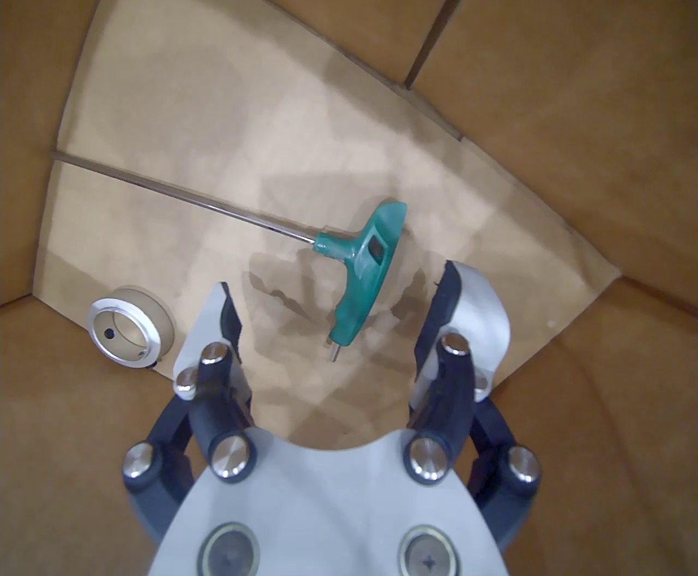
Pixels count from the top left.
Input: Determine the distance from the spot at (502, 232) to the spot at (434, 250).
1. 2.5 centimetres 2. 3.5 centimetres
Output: 2
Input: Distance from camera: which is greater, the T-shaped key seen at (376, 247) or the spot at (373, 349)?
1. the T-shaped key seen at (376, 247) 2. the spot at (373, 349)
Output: 2
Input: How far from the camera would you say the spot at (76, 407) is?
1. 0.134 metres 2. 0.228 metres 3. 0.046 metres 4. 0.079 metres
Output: 1
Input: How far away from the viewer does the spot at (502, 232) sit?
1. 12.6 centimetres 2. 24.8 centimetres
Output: 1
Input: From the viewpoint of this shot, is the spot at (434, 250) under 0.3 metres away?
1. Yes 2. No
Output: 1
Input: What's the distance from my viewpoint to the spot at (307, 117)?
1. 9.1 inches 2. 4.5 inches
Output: 2
